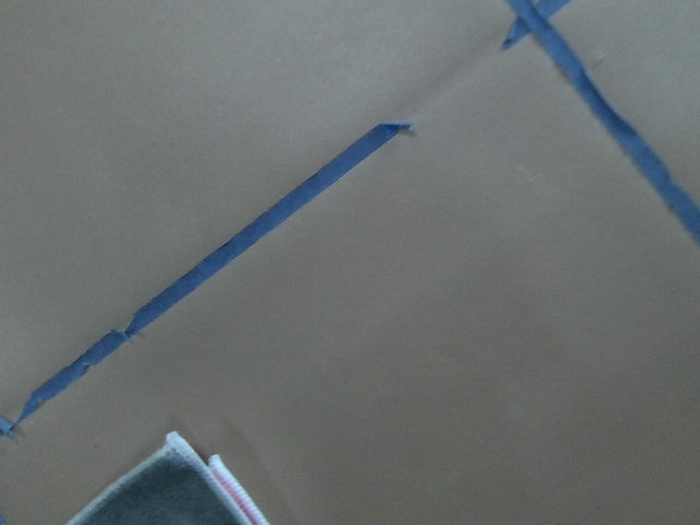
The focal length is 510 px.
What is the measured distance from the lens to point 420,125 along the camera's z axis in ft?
0.847

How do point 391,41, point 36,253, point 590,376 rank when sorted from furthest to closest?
1. point 36,253
2. point 391,41
3. point 590,376

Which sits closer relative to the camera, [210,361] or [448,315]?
[448,315]

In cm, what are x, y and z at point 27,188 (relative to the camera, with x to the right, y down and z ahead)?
(-19.1, -4.3, 29.7)

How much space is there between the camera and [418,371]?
25.5 centimetres

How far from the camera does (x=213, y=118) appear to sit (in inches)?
10.95

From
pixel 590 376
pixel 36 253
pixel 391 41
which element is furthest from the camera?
pixel 36 253

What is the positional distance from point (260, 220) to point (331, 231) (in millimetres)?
40

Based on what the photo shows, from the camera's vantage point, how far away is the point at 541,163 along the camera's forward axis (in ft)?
0.812

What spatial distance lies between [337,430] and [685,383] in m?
0.167

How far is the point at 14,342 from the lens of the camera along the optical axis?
0.969 feet

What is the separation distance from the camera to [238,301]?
0.272 m

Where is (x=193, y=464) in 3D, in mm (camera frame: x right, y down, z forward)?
(-83, 107, 266)

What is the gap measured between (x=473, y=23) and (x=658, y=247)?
142 mm

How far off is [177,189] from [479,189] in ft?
0.534

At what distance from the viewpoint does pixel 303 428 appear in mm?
264

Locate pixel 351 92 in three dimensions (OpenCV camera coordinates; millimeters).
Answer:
(0, -88, 265)

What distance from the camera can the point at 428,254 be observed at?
0.839 feet

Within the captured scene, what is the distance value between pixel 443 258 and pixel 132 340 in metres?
0.177

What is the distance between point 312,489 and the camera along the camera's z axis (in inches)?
10.34

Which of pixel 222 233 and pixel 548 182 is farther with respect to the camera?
pixel 222 233

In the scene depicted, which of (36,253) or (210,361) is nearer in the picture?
(210,361)
